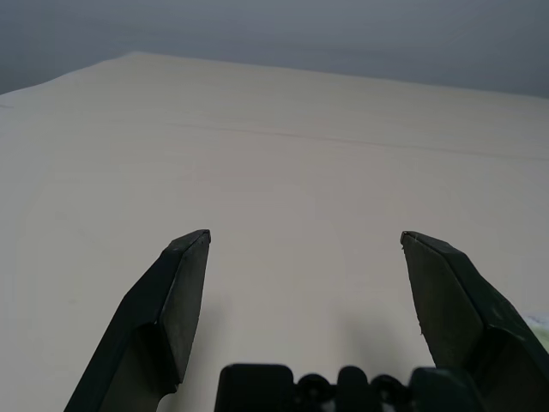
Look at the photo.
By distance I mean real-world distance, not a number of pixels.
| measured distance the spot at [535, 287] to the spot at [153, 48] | 73.1 cm. |
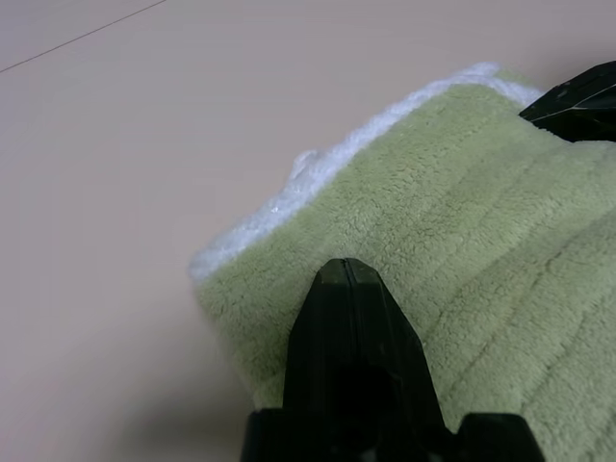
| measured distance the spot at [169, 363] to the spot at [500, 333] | 10.5 cm. |
